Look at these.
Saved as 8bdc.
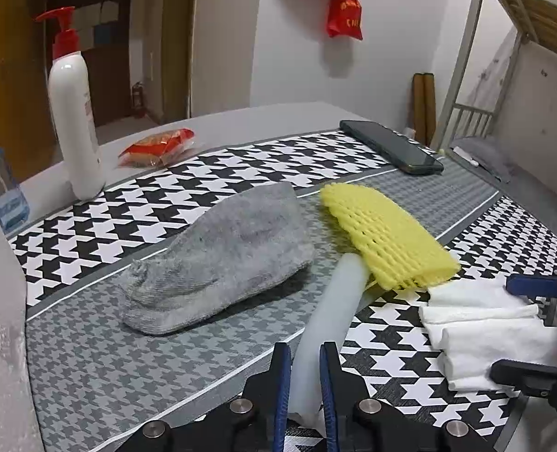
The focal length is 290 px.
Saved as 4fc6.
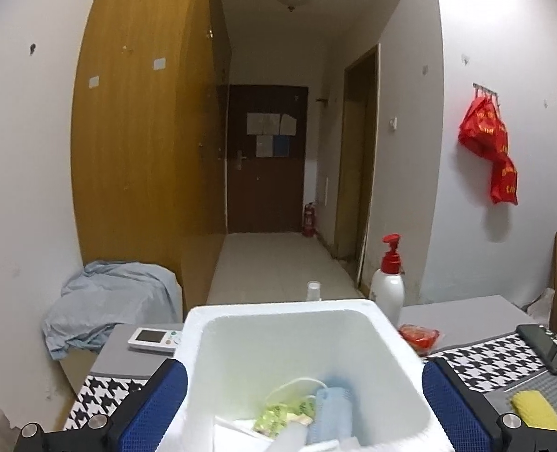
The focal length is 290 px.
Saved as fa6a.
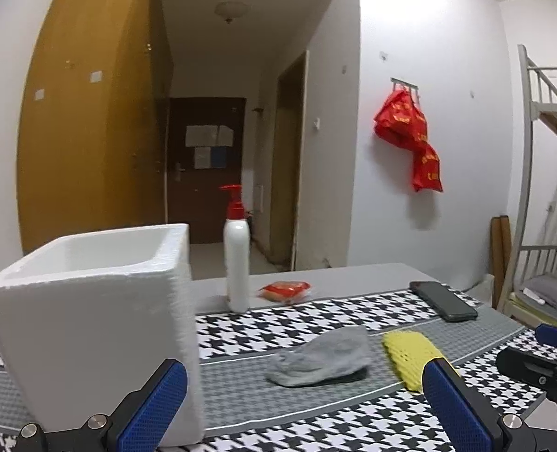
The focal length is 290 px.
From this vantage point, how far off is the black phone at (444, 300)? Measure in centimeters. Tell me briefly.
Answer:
Looks like 45.7 cm.
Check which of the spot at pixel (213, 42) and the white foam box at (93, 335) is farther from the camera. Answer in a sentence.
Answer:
I think the spot at pixel (213, 42).
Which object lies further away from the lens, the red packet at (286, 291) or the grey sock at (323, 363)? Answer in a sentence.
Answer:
It's the red packet.
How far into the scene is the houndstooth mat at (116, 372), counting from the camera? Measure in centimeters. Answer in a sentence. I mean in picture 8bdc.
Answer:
It's roughly 11.7 cm from the lens.
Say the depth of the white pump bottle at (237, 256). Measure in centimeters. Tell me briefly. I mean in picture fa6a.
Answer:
42.4 cm, roughly.
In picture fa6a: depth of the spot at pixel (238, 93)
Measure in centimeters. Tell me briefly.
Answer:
369.9 cm, roughly.
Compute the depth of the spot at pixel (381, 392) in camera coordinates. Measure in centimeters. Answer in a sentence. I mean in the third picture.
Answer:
The camera is 25.5 cm from the spot at pixel (381, 392).
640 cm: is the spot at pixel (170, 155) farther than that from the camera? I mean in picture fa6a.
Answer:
No.
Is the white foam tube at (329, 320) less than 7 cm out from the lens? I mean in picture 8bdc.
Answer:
No.
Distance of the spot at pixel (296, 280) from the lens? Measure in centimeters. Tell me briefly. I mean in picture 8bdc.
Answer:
Maybe 17.4 cm.
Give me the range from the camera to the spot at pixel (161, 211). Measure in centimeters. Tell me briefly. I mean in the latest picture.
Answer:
Approximately 338.8 cm.
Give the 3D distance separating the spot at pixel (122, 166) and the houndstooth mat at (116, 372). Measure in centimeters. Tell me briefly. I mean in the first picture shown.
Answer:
Just about 24.9 cm.
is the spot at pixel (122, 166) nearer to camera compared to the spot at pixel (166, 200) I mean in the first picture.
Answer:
No.
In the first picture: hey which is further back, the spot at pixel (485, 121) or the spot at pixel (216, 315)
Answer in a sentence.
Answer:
I'd go with the spot at pixel (485, 121).
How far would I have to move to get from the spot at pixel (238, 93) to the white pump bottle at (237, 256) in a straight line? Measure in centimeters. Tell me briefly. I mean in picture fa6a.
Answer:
Roughly 384.2 cm.
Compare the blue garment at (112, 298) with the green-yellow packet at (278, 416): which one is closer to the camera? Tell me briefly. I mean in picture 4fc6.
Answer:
The green-yellow packet.
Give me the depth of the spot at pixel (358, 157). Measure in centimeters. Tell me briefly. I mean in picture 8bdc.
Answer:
Roughly 34.1 cm from the viewpoint.
